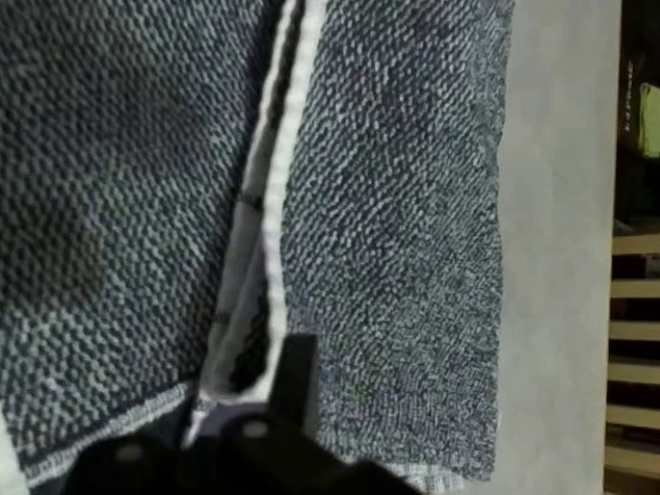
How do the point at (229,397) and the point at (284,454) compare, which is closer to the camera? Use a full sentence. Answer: Between the point at (229,397) and the point at (284,454), the one closer to the camera is the point at (284,454).
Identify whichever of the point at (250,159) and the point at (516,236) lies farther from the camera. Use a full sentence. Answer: Of the pair the point at (250,159) and the point at (516,236), the one farther out is the point at (516,236).
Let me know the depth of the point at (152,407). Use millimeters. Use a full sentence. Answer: In this image, the depth of the point at (152,407) is roughly 205 millimetres.
